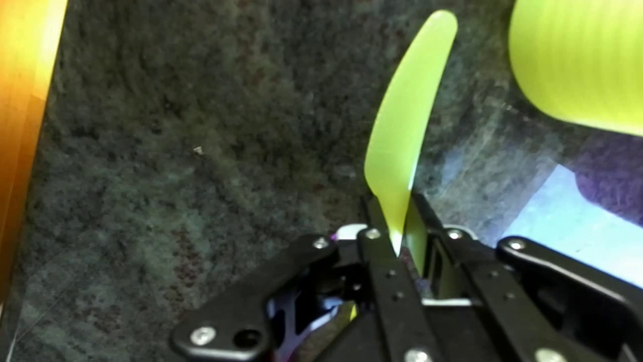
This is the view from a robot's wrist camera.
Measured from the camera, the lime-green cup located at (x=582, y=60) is 11.8 cm away.
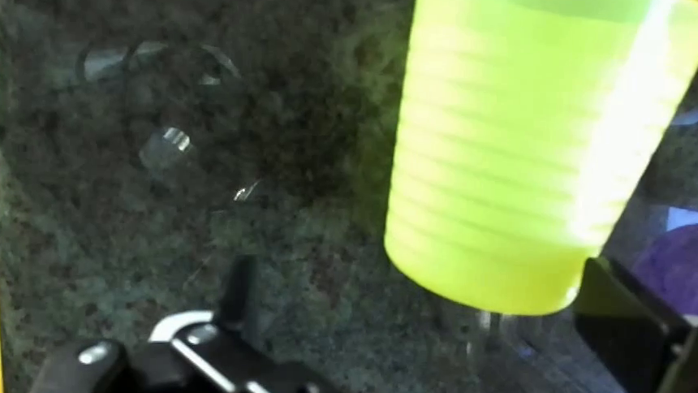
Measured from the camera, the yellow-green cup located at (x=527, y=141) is 13.7 cm away.
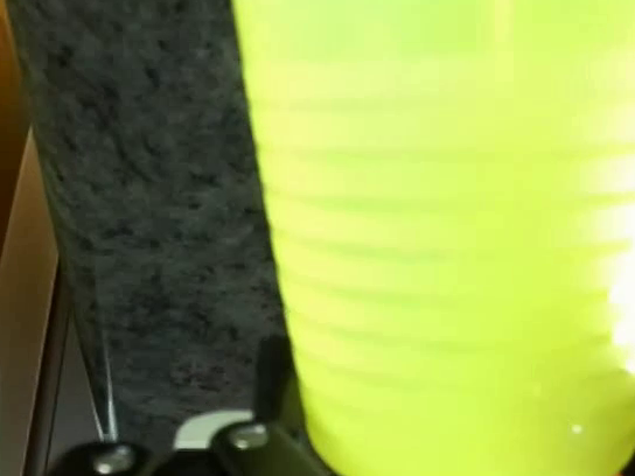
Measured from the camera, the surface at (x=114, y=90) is 24.9 cm away.
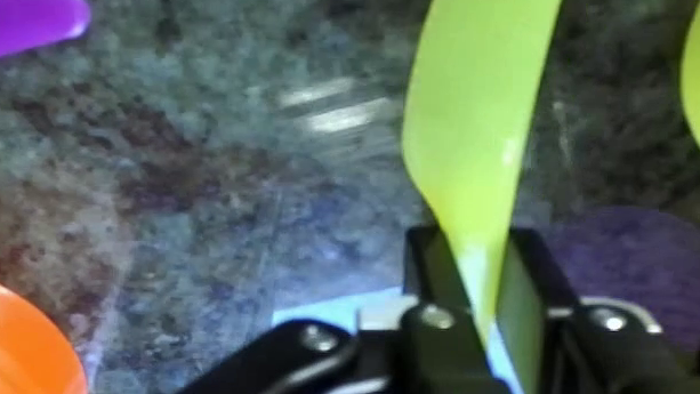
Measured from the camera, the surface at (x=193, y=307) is 21.7 cm away.
